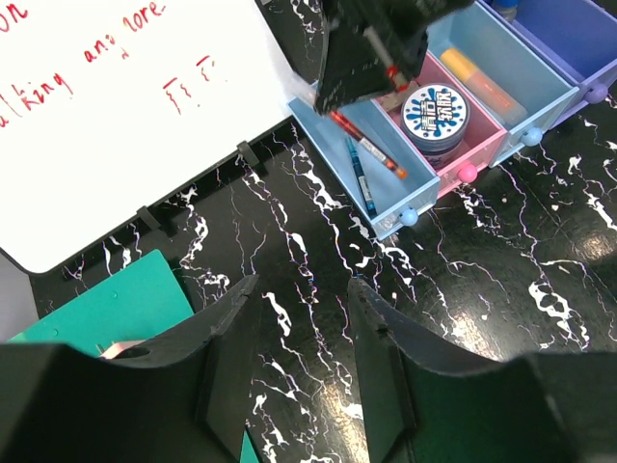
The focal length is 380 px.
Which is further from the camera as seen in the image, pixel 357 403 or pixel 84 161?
pixel 84 161

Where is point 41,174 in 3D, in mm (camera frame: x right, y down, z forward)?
(-304, -69, 422)

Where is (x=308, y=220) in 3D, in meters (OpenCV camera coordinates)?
(-0.002, -0.017, 0.439)

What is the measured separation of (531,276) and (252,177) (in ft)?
1.079

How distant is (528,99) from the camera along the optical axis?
1.295ft

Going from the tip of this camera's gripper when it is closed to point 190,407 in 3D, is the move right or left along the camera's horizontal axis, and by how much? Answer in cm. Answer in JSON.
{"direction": "left", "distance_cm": 1.9}

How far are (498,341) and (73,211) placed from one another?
0.492m

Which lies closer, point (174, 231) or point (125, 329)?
point (125, 329)

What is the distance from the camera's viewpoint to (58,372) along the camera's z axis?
3.6cm

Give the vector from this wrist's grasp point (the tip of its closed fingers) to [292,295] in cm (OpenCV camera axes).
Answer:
(-1.7, 4.8, 27.0)

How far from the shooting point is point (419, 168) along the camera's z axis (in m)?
0.363

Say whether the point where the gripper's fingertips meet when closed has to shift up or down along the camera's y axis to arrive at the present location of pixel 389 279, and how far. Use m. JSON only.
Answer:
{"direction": "down", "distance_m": 0.028}

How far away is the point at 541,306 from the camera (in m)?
0.365

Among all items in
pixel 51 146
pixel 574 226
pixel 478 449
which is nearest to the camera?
pixel 478 449

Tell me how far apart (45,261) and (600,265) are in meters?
0.621

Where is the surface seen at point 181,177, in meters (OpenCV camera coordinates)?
(-0.155, -0.069, 0.453)

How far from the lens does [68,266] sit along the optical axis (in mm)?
492

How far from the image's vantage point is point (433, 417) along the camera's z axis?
0.186 feet

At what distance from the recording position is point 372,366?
103 mm

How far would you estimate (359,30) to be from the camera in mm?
248

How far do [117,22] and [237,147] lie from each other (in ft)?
0.560

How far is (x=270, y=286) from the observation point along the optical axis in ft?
1.403

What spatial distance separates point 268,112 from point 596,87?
1.102 ft

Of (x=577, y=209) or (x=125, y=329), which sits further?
(x=125, y=329)

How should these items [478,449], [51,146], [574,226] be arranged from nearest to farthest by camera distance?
1. [478,449]
2. [574,226]
3. [51,146]

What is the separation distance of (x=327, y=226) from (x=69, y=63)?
0.320 meters

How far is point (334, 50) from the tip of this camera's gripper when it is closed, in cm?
20.1
